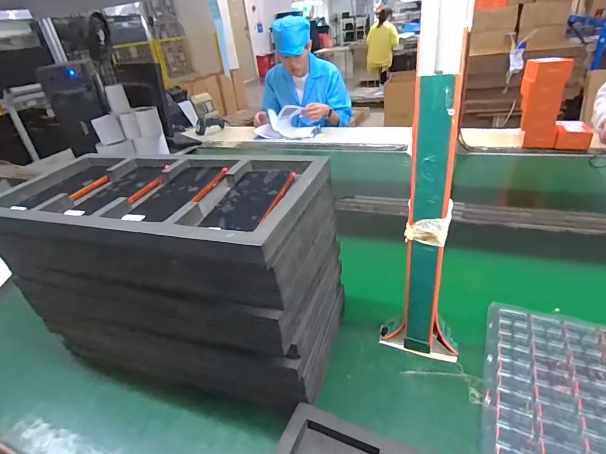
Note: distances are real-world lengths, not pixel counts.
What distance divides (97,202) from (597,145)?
5.188ft

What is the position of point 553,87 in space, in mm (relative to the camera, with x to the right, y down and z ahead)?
(849, -473, 1203)

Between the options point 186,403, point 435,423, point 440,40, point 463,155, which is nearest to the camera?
point 440,40

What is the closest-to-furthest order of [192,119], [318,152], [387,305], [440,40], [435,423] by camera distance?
[440,40], [435,423], [387,305], [318,152], [192,119]

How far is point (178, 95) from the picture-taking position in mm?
2366

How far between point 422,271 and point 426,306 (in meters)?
0.065

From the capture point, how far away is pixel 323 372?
559 millimetres

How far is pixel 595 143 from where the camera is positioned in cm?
129.4

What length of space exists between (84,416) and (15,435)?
0.402ft

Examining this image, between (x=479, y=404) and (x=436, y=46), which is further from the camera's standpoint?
(x=479, y=404)

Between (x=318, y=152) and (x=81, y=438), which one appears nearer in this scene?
(x=81, y=438)

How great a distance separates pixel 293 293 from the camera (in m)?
0.406

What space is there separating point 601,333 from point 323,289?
452 mm

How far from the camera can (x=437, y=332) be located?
1.820 feet

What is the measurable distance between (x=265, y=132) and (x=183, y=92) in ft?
3.269

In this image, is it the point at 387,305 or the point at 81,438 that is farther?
the point at 387,305

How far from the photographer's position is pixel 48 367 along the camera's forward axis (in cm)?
103.7

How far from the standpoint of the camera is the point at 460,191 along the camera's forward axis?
1445 mm

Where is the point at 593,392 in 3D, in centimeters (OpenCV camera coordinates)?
(39.6, 22.6, 47.9)

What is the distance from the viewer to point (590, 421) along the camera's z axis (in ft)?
1.468

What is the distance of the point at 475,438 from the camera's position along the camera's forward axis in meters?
0.449

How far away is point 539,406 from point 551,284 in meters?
0.970

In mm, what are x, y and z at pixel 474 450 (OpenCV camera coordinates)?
(213, 278, 437)
